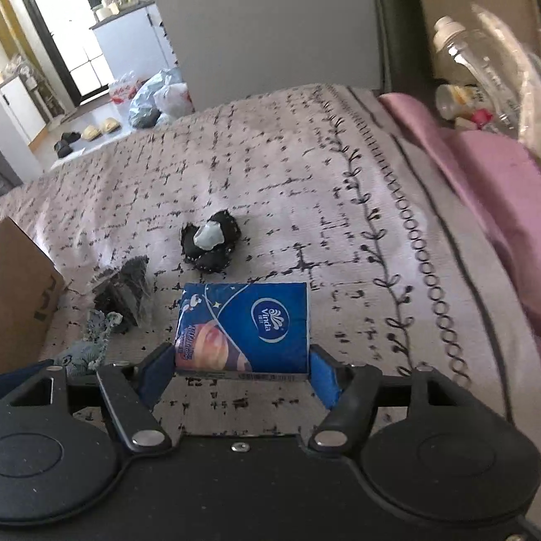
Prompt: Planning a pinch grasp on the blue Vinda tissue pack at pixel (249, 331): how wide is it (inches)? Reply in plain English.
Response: Approximately 2.4 inches.

